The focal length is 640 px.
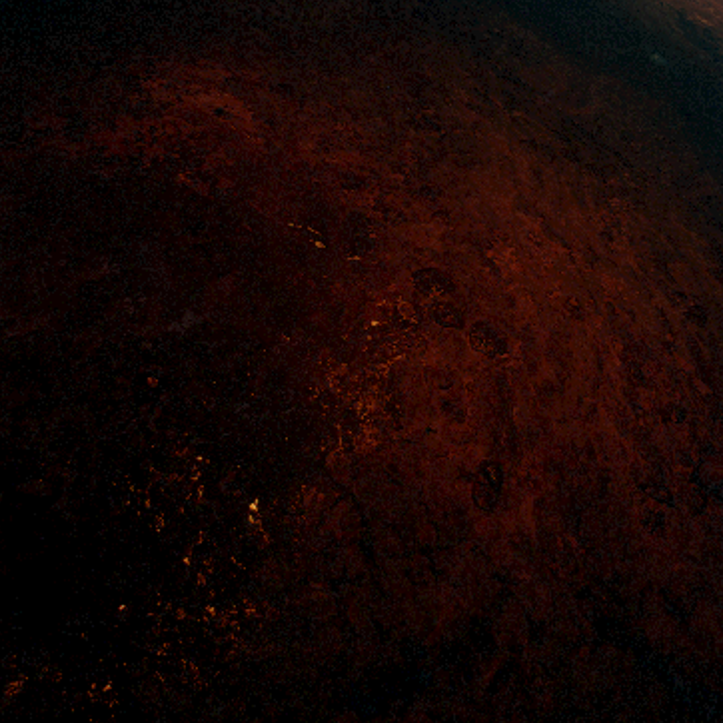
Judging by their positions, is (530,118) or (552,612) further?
(530,118)

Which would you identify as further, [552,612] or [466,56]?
[466,56]

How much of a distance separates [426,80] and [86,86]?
2305 mm

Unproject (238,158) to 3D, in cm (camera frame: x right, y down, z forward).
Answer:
(-65, -108, 342)

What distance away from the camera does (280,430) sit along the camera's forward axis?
2827 millimetres

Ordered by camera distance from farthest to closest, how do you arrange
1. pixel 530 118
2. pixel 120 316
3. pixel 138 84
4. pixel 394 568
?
pixel 530 118, pixel 138 84, pixel 120 316, pixel 394 568

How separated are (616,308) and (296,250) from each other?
2.04m

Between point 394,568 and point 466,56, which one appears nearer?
point 394,568

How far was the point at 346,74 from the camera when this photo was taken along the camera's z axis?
168 inches

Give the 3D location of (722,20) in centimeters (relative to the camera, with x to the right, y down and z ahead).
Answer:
(504, -475, 769)

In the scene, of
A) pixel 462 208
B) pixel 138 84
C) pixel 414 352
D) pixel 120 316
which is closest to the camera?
pixel 120 316

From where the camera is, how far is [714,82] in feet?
22.2

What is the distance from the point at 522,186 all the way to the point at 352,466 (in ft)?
7.88

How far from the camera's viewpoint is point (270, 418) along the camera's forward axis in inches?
112

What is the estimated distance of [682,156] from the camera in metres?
5.17

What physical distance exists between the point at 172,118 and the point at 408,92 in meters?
1.83

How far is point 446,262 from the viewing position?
3513mm

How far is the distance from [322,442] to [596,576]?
52.3 inches

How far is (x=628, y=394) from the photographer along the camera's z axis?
11.3 feet

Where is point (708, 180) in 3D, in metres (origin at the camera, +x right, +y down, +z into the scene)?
(3.05, -1.57, 5.08)

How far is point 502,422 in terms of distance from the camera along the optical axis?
3.01m

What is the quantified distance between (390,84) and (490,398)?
255cm

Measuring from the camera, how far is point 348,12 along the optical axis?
15.2ft
